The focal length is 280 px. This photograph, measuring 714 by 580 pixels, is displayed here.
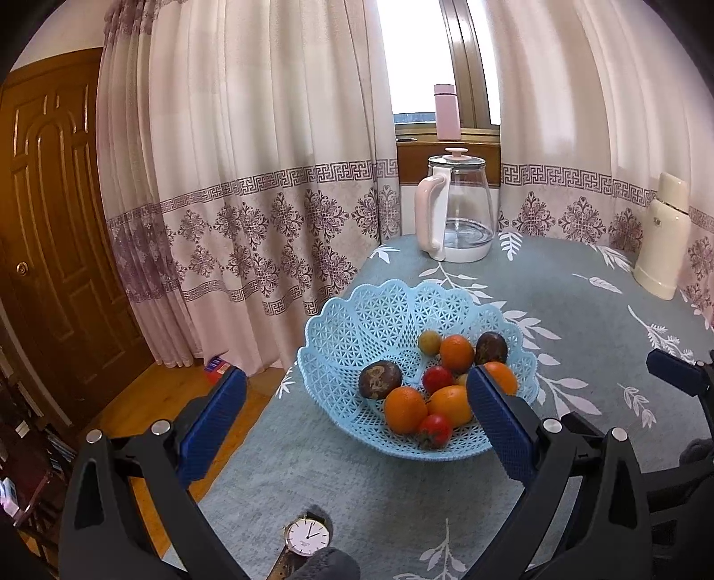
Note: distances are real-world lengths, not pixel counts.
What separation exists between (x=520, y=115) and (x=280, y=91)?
60.6cm

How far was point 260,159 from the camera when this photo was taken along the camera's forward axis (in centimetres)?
69.6

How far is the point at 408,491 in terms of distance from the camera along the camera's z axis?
0.166 m

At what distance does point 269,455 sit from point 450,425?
15.4 centimetres

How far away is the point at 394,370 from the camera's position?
0.241 meters

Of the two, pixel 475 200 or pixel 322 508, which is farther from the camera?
pixel 475 200

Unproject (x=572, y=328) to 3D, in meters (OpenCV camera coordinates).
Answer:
(0.302, 0.050, 0.289)

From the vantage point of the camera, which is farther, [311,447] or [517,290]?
[517,290]

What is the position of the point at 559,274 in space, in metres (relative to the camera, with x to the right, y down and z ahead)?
(0.378, -0.033, 0.401)

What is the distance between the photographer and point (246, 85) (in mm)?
580

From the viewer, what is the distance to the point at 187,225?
3.199 ft

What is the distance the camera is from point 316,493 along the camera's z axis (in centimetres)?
16.9

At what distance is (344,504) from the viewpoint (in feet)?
0.526

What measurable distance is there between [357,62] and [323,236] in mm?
507

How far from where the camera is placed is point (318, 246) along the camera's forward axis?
0.814 m

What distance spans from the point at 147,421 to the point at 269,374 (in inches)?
29.36

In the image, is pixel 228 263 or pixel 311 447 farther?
pixel 228 263

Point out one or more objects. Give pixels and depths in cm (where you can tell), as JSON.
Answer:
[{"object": "pale blue lattice basket", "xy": [357, 321], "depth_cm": 30.2}, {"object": "glass kettle", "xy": [460, 210]}, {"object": "wristwatch", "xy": [308, 538]}, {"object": "small yellow-green fruit", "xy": [429, 341], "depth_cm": 28.2}, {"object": "cream thermos", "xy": [663, 237]}]
